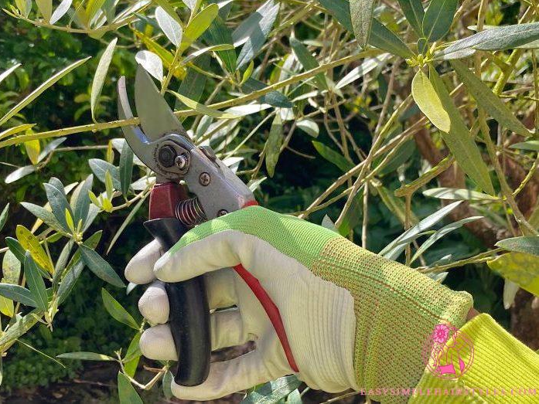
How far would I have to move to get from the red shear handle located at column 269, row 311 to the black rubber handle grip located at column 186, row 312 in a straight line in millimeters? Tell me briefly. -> Roughly 50 millimeters.
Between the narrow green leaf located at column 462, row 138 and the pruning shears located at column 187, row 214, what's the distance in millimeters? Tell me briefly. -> About 180 millimeters, straight-line.
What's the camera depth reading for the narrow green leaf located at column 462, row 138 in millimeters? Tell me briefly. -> Looks like 654 millimeters.
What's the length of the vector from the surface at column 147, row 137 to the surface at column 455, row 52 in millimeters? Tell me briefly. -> Roughly 211 millimeters in a straight line.
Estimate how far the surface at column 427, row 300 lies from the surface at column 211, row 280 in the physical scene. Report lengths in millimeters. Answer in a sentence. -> The distance is about 168 millimeters.
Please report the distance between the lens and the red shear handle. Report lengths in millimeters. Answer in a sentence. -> It's roughly 684 millimeters from the lens.
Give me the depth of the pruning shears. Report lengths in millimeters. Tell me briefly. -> 719 millimeters from the camera.
